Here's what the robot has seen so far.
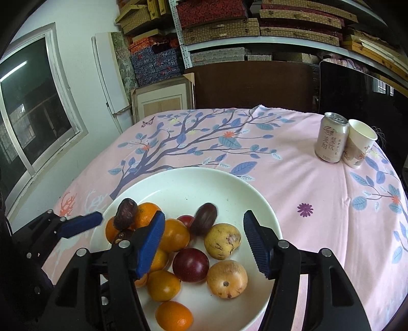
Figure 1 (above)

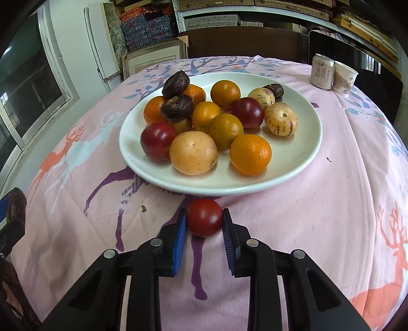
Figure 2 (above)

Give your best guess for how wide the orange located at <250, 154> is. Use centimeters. 3.6 cm
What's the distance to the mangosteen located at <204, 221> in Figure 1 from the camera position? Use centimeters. 15.7 cm
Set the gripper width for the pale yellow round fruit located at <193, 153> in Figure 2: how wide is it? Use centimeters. 4.3 cm
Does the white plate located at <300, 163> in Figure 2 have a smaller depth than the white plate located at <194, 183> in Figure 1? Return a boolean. true
